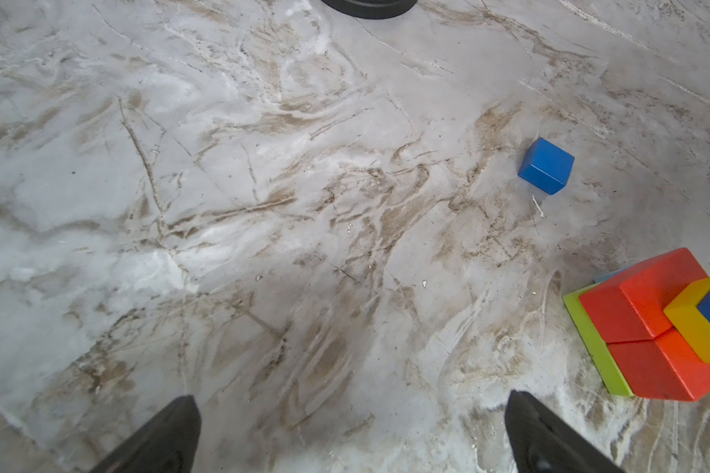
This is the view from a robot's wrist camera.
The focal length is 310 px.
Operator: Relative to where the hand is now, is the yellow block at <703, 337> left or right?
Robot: right
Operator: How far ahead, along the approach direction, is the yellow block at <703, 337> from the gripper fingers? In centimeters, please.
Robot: around 5.4 centimeters
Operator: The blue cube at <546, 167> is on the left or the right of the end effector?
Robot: right
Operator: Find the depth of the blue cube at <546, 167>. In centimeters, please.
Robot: around 23.1 centimeters
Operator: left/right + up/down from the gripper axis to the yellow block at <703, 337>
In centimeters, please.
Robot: right: 17.4 centimeters and down: 2.2 centimeters
